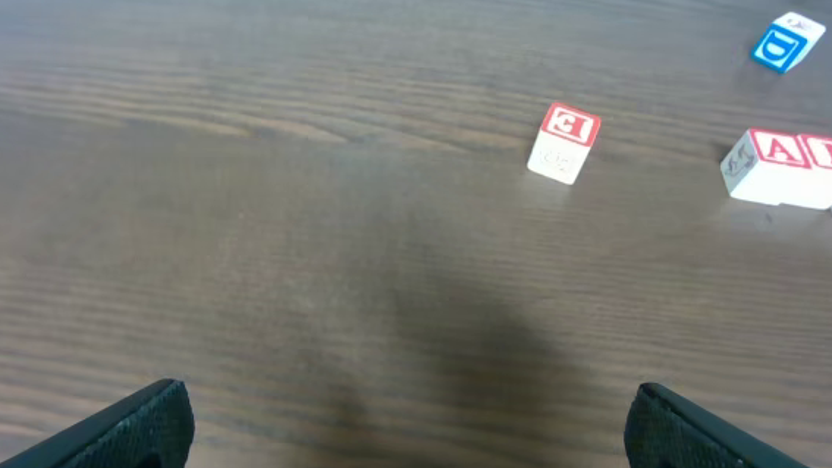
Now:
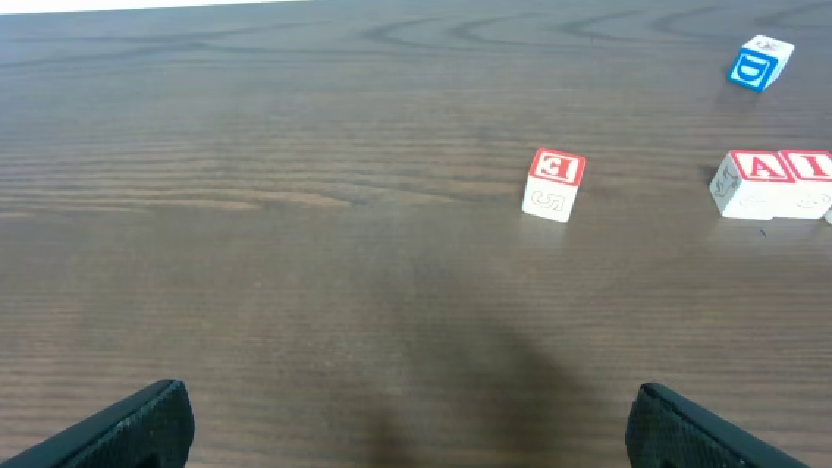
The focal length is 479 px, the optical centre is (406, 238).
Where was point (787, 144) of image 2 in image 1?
[805, 130]
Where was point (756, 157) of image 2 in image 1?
[775, 139]
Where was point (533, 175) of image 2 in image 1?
[545, 130]
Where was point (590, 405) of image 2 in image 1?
[578, 373]
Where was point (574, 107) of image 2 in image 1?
[591, 66]
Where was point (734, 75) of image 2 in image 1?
[758, 52]
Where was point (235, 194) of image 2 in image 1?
[222, 117]
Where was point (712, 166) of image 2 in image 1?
[725, 144]
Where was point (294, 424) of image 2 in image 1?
[269, 364]
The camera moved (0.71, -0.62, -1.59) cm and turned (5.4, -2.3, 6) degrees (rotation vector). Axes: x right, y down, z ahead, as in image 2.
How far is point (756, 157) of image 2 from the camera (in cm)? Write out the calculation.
Match in image 1: (775, 139)
Lens distortion: small
With the camera's turn undone = (775, 139) rotated by (-5.4, 2.3, -6) degrees = (789, 144)
Shift in x = 789 − 756 = 33 px
Pixels from centre = 789 − 406 = 383 px
Depth = (focal length × move right − pixels from centre × move ahead) ÷ shift = (479 × 0.71 − 383 × (-1.59)) ÷ 33 = (340.09 − (-608.97)) ÷ 33 = 949.06 ÷ 33 = 28.8 cm
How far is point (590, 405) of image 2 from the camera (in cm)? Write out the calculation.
Match in image 1: (578, 373)
Lens distortion: small
With the camera's turn undone = (578, 373) rotated by (-5.4, 2.3, -6) degrees = (622, 405)
Shift in x = 622 − 590 = 32 px
Pixels from centre = 622 − 406 = 216 px
Depth = (focal length × move right − pixels from centre × move ahead) ÷ shift = (479 × 0.71 − 216 × (-1.59)) ÷ 32 = (340.09 − (-343.44)) ÷ 32 = 683.53 ÷ 32 = 21.4 cm
